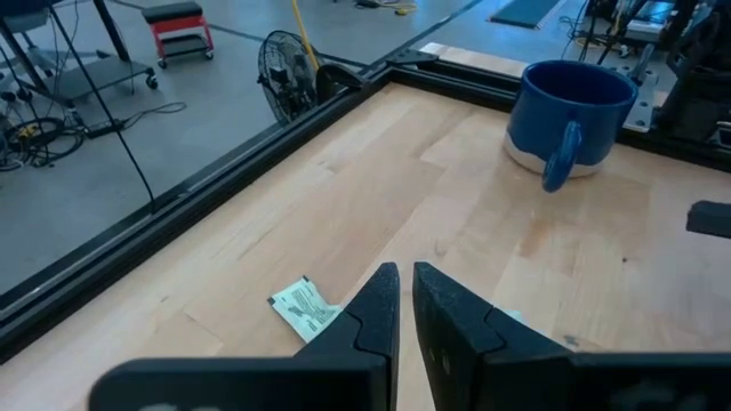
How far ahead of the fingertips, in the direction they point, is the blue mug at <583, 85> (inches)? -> 12.3in from the fingertips.
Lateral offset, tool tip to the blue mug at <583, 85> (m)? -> That's 0.215m right.
